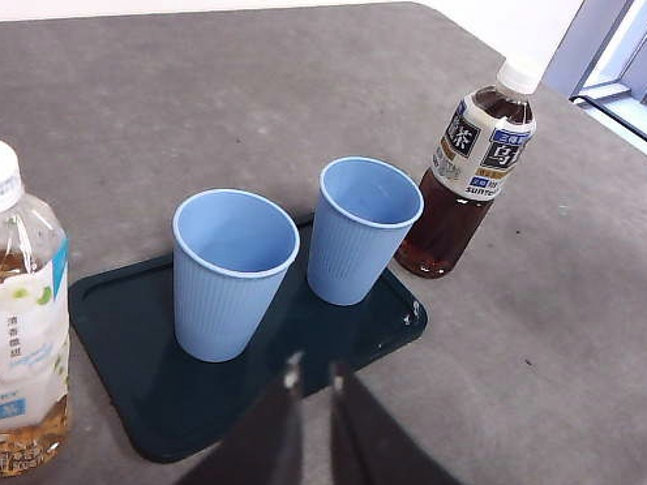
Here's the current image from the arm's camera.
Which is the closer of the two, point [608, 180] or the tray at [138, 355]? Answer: the tray at [138, 355]
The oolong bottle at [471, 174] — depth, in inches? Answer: approx. 18.4 in
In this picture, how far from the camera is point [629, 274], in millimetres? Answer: approx. 670 mm
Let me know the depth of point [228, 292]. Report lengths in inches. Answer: approx. 14.6 in
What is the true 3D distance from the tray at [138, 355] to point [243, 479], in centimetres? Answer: approx. 36.7 cm
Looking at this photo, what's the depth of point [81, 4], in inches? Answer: approx. 29.1 in
